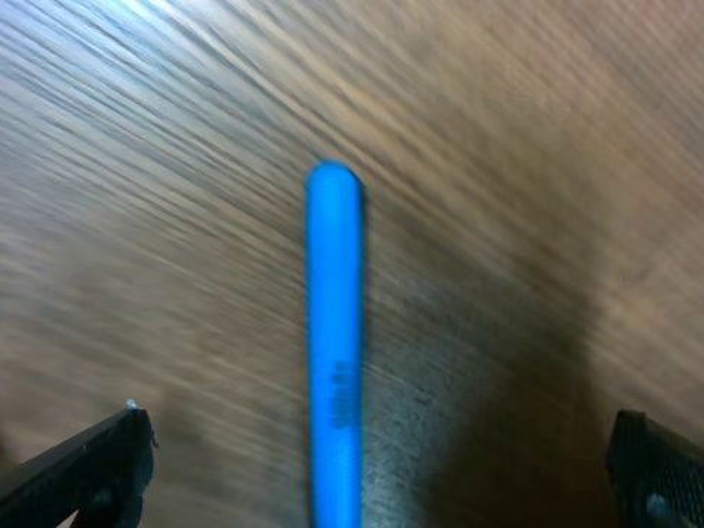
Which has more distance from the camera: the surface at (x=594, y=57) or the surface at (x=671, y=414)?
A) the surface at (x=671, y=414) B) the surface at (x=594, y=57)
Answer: A
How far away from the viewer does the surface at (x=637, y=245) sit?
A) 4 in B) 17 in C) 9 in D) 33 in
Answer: A
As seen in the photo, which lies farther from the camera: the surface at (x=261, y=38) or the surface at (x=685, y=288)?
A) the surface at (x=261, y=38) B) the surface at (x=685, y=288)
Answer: B
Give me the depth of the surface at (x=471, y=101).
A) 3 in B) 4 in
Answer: B
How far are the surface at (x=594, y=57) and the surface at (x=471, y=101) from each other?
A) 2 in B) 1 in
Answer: B
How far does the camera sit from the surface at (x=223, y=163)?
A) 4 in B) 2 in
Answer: A
